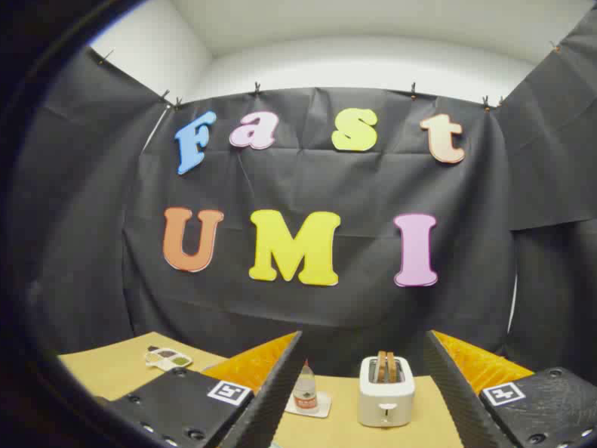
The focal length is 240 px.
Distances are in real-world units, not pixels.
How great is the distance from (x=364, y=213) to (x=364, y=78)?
0.847 meters

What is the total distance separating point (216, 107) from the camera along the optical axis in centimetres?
115.0

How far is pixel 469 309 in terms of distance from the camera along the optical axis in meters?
0.639

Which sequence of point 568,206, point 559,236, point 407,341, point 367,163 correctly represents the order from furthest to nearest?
1. point 367,163
2. point 407,341
3. point 559,236
4. point 568,206

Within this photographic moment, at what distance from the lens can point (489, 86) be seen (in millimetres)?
801

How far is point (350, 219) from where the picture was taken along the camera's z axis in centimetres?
85.8

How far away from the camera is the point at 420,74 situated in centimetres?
93.7

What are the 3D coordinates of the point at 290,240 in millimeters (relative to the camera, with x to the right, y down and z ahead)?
(-29, 69, 893)

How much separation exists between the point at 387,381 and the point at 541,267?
0.604m

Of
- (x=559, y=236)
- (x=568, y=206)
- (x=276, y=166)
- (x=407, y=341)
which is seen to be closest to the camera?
(x=568, y=206)

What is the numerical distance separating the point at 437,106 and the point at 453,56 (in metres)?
0.652

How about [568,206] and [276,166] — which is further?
[276,166]

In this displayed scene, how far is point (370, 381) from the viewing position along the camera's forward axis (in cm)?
42.3

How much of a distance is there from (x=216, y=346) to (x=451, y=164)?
50.40 inches

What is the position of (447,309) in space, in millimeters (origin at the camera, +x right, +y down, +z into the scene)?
(497, 352, 683)

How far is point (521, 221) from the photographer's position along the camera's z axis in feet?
1.814

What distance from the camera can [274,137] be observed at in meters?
1.004

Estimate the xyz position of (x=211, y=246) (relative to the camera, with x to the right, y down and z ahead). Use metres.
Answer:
(-0.365, 0.102, 0.956)

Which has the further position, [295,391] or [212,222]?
[212,222]

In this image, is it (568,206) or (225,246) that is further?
(225,246)

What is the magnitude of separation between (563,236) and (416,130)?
29.01 inches

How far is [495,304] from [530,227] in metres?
0.338

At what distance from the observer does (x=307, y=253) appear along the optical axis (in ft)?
2.850
